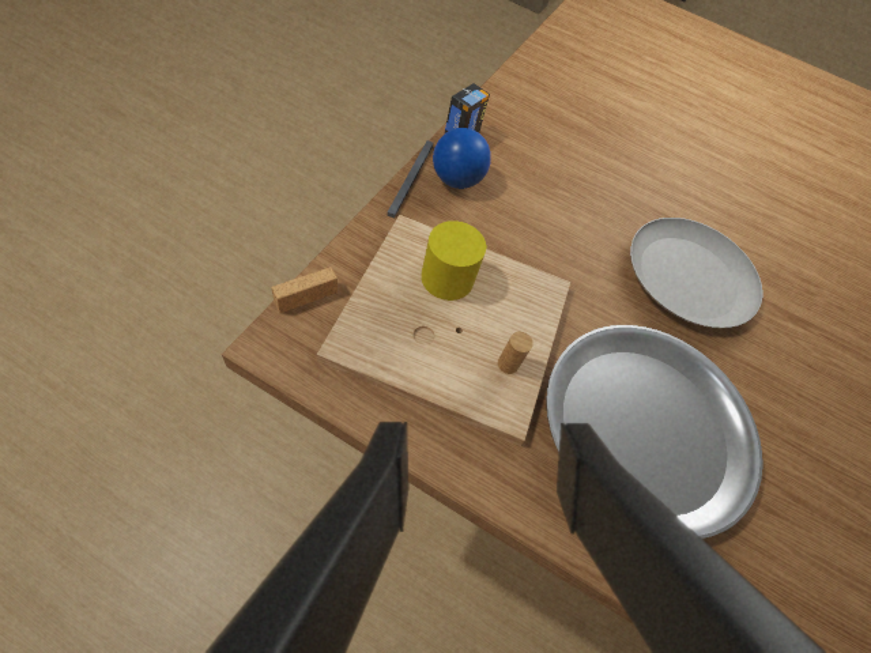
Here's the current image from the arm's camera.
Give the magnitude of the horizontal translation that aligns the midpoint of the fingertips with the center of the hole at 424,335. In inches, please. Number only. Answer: 7.9
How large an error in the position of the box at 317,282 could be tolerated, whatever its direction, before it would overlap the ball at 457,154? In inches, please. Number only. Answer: 7.0
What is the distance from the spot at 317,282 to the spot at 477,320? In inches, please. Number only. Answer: 6.2
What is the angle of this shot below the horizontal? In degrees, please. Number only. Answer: 58
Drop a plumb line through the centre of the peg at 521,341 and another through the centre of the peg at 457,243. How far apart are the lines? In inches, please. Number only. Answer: 4.3
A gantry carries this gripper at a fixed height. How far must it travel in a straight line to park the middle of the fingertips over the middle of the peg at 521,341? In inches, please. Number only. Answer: 7.9
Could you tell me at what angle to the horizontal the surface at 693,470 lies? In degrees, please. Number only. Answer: 0
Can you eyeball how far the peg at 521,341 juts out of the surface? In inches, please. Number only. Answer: 1.7
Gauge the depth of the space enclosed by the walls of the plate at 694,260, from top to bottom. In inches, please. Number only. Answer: 0.6
